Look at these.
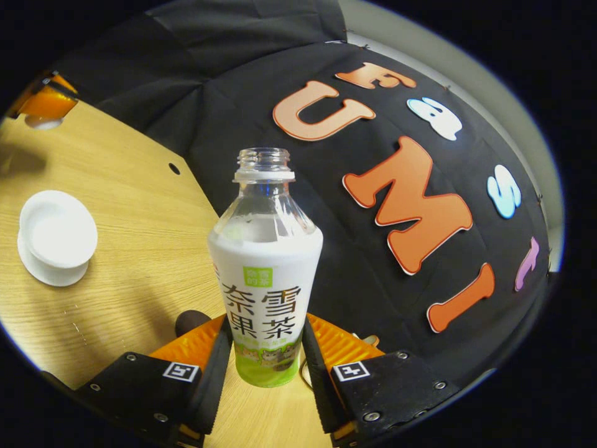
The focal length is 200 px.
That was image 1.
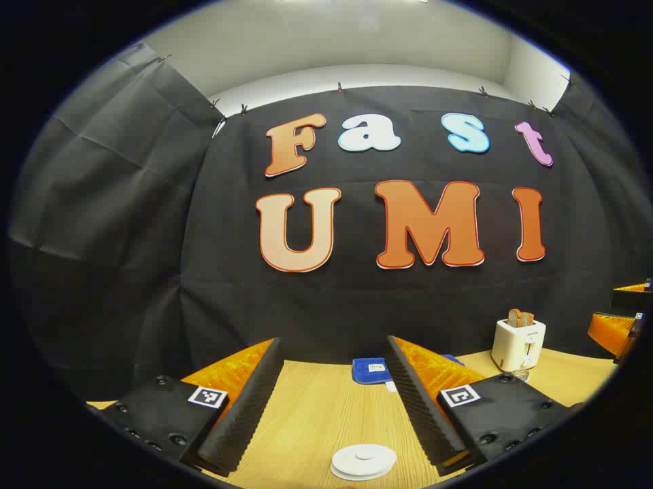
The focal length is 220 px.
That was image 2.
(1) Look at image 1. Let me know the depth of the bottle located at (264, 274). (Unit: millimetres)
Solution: 79
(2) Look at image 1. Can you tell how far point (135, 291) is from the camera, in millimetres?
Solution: 193
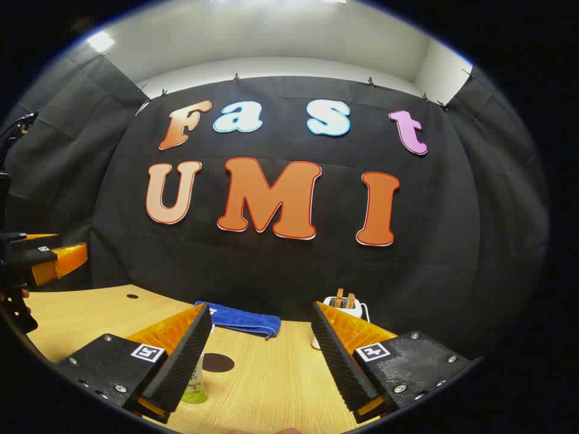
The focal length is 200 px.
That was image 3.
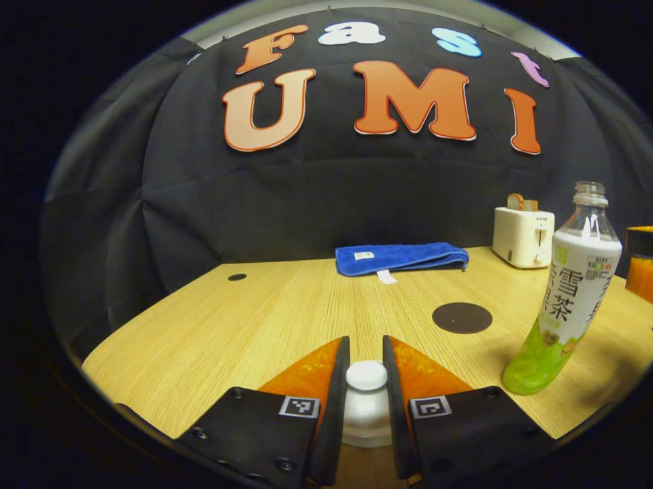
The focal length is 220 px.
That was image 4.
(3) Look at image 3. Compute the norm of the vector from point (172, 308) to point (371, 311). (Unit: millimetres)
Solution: 776
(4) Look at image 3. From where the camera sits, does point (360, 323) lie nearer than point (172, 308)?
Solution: Yes.
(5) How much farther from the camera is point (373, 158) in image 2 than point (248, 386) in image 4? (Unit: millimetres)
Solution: 540
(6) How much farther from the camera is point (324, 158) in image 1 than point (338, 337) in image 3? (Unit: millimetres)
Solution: 472
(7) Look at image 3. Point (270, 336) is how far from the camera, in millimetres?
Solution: 508
